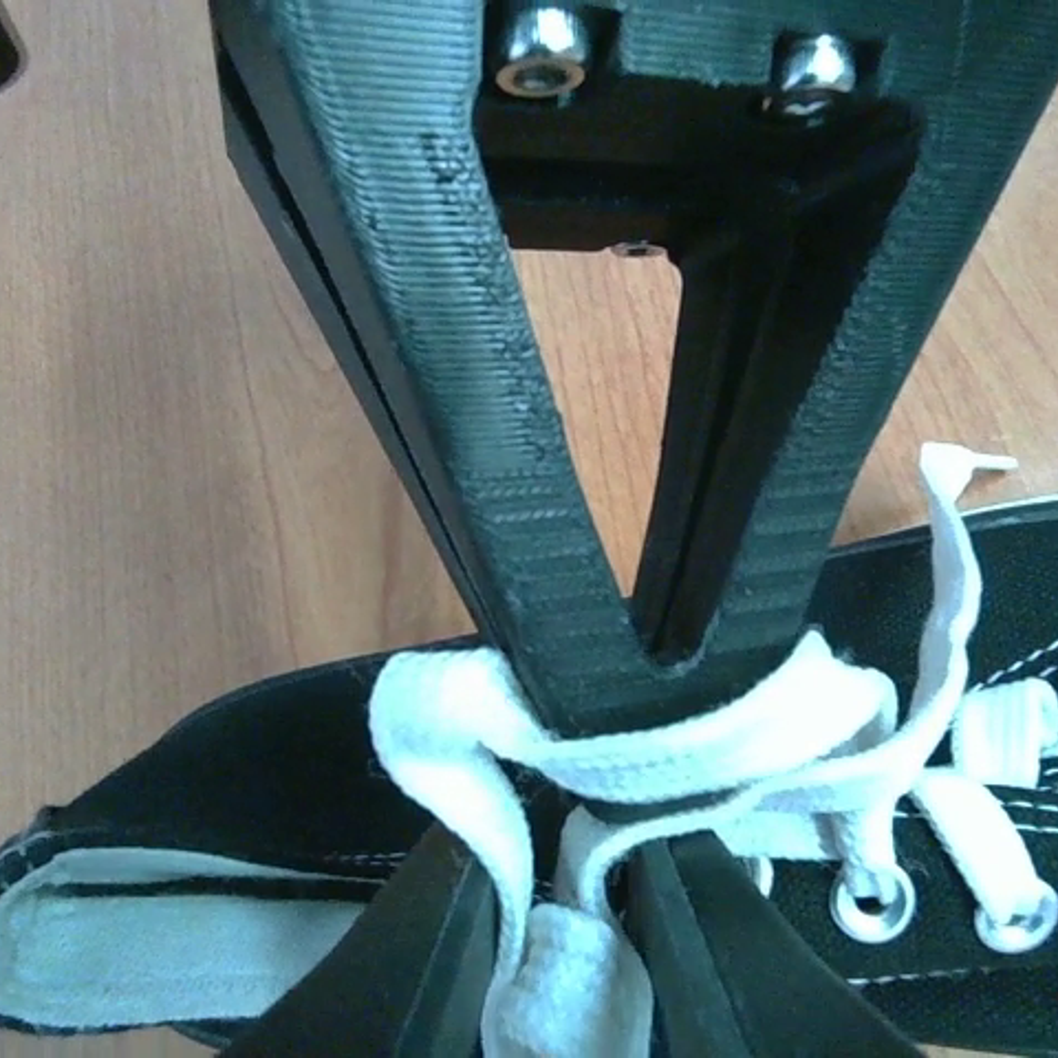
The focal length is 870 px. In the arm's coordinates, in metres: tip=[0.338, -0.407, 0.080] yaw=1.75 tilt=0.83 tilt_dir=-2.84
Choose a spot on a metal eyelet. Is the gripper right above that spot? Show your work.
Metal eyelet: pixel (880, 924)
Where the gripper would land: (573, 844)
Gap right in the picture: about 0.035 m
Gap up in the picture: about -0.008 m
Picture right, in the arm's axes = (cos(yaw), sin(yaw)) = (cos(1.75), sin(1.75)) = (-0.178, 0.984)
Picture up, in the arm's axes = (-sin(yaw), cos(yaw)) = (-0.984, -0.178)
Move = gap right * picture right + gap up * picture up = 0.035 * (-0.178, 0.984) + (-0.008) * (-0.984, -0.178) = (0.002, 0.036) m
Goal = tip + move = (0.338, -0.407) + (0.002, 0.036) = (0.340, -0.371) m
Length of the move = sqrt(0.002^2 + 0.036^2) = 0.036 m
Lined up (within 0.02 m)? 0.036 >= 0.02, so no
